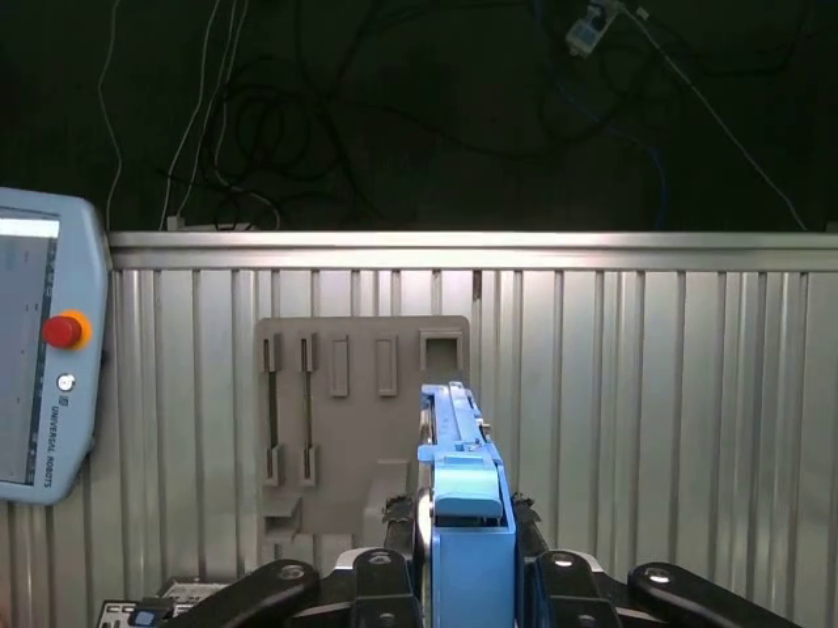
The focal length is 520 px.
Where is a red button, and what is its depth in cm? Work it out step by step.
Position in the image: (62, 330)
Opposite edges: (62, 315), (62, 348)
Span in pixels = 348 − 315 = 33 px
Real span ≈ 3.0 cm
Depth = focal length × real span / span in pixels = 520 × 3.0 / 33 = 47.3 cm
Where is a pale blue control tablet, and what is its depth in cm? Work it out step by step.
Position in the image: (54, 249)
Opposite edges: (54, 195), (54, 501)
Span in pixels = 501 − 195 = 306 px
Real span ≈ 29.1 cm
Depth = focal length × real span / span in pixels = 520 × 29.1 / 306 = 49.5 cm
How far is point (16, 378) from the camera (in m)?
0.488
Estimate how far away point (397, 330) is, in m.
0.501
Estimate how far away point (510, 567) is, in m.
0.130
